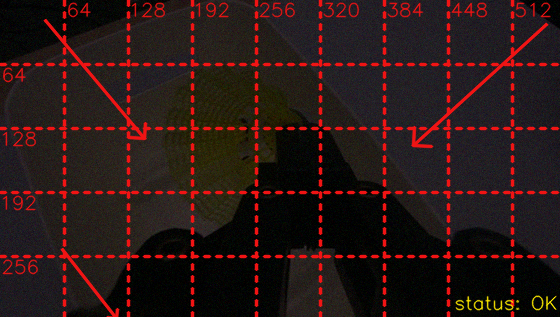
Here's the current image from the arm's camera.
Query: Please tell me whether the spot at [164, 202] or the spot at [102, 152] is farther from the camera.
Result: the spot at [164, 202]
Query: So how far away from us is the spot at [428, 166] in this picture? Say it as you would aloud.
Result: three hundred forty-five millimetres
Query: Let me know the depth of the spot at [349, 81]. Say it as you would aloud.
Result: three hundred eighty-six millimetres
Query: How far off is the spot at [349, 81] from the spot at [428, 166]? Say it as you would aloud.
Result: one hundred forty-nine millimetres
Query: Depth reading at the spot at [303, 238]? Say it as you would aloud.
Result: ninety-two millimetres
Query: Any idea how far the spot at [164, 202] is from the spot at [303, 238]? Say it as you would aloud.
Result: two hundred forty-four millimetres
